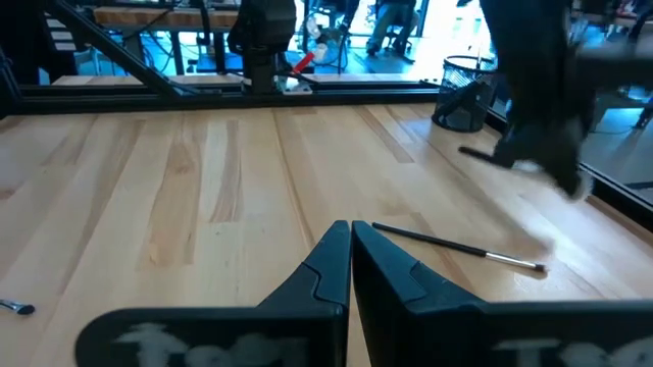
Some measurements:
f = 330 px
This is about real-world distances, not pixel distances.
The segment joining pixel (197, 124) and pixel (180, 296) has a length of 299 mm.
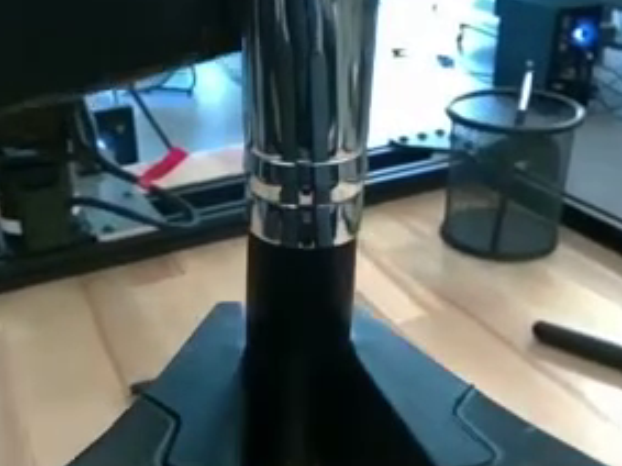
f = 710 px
The segment joining pixel (616, 361) and pixel (220, 236) has a length of 272 mm.
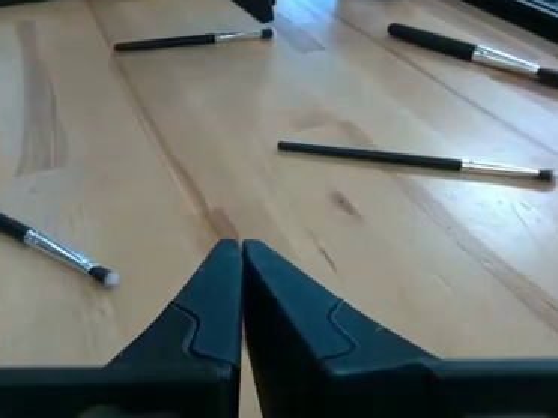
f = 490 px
The segment joining pixel (387, 169) and pixel (203, 143) has a length of 107 mm.
